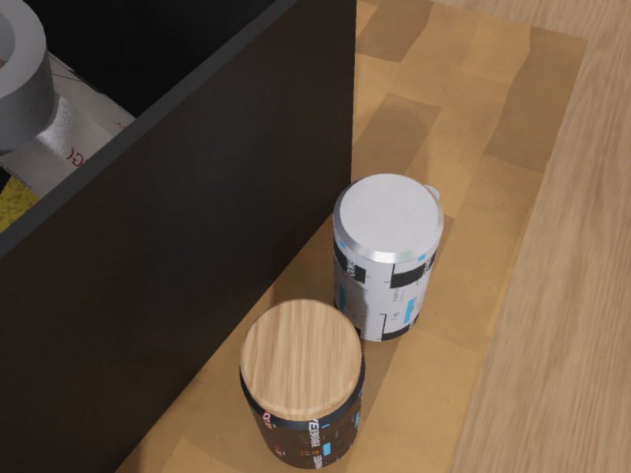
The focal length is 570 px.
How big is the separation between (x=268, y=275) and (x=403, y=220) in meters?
0.141

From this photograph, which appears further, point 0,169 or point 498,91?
point 498,91

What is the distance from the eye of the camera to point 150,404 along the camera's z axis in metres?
0.373

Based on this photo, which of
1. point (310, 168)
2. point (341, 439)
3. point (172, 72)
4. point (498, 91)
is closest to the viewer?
point (341, 439)

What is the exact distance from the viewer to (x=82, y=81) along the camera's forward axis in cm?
45.3

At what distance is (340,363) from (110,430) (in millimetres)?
159

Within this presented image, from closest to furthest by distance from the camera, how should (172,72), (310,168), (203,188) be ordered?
(203,188), (310,168), (172,72)

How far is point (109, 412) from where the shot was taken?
33.3cm

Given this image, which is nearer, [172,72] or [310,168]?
[310,168]

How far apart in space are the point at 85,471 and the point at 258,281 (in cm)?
16.7

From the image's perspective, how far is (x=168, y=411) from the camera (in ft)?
1.306

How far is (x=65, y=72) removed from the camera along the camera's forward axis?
44.7 cm

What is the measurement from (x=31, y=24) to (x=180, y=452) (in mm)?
291

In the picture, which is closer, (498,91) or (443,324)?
(443,324)

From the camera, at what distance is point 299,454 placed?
13.16 inches

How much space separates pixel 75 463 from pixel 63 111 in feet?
0.745

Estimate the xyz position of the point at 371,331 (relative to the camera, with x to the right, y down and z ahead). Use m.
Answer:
(0.040, 0.068, 0.404)

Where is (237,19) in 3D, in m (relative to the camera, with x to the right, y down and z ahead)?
(-0.057, -0.157, 0.409)

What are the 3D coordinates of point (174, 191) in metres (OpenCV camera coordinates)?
(-0.070, -0.022, 0.282)

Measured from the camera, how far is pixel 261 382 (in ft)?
0.923

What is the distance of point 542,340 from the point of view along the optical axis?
1.055 meters

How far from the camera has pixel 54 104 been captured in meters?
0.389

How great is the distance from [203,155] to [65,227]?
81 mm
